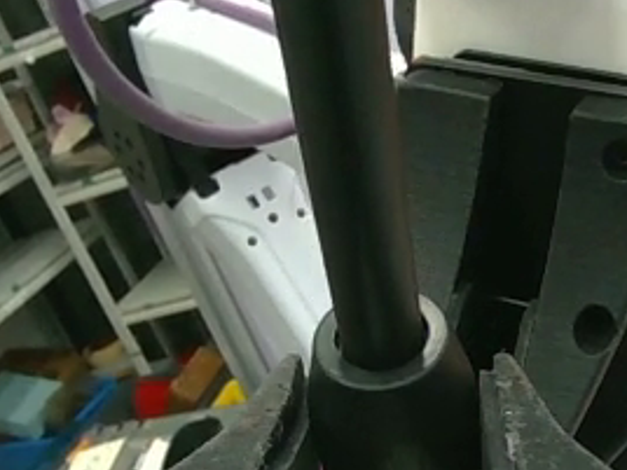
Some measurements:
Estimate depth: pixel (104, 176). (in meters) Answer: 2.485
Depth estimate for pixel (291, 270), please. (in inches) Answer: 21.0
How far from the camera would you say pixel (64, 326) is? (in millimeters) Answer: 2886
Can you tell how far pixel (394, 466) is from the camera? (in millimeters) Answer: 123
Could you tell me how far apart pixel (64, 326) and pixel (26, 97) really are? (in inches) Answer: 27.7
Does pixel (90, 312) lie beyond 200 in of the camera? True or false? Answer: false
